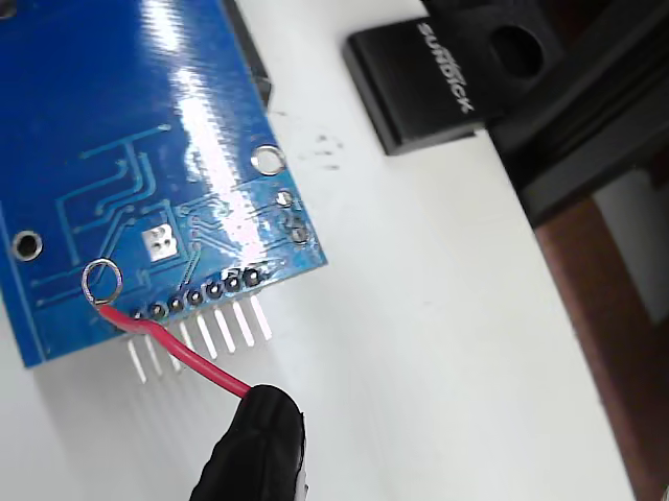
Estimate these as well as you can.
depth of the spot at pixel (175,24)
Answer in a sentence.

The depth is 19.2 centimeters.

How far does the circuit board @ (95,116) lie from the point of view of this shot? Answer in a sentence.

I'd say 18.1 centimeters.

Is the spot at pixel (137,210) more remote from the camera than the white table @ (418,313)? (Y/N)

N

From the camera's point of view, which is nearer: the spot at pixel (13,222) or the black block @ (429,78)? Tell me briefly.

The spot at pixel (13,222), I think.

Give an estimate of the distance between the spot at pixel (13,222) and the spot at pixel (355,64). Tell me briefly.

15.8 centimeters or so.

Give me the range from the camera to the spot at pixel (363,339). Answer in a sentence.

I'd estimate 26.3 centimeters.

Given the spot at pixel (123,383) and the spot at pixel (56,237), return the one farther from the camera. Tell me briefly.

Probably the spot at pixel (123,383).

